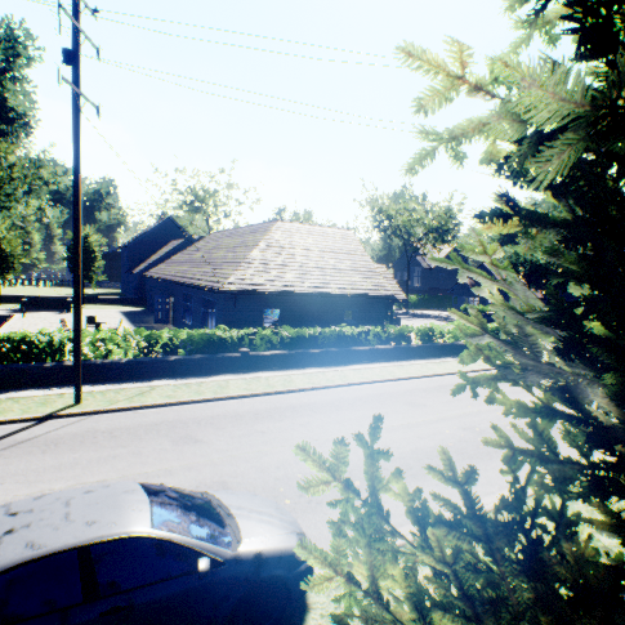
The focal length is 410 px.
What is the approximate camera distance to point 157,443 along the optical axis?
1048 centimetres

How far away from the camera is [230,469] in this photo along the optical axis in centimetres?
925

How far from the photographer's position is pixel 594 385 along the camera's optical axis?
1.79 metres

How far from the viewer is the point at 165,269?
1442 inches

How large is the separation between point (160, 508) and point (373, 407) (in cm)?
987

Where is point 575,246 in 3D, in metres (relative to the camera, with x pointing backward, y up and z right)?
(-1.42, 0.23, 0.94)

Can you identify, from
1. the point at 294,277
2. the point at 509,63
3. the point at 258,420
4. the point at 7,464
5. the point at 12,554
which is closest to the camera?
the point at 509,63

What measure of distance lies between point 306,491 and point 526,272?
47230 mm

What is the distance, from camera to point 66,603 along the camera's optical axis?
401 cm

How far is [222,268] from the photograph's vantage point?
79.0ft

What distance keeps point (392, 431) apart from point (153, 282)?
106ft

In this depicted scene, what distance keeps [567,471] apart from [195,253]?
35086mm

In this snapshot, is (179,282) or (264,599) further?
(179,282)

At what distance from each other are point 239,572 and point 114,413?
936 cm

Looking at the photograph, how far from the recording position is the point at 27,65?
5748 cm

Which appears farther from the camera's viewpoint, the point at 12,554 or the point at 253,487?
the point at 253,487

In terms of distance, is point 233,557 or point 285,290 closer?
point 233,557

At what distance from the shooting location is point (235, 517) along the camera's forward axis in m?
5.56

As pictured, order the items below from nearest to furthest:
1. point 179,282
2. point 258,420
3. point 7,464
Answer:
point 7,464 < point 258,420 < point 179,282

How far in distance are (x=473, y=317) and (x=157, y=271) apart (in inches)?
1563

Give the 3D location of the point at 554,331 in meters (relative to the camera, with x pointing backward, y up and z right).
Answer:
(-2.12, -0.10, 1.29)

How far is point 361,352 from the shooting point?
838 inches

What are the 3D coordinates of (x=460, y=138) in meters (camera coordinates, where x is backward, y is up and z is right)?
(-2.49, 1.06, 0.91)
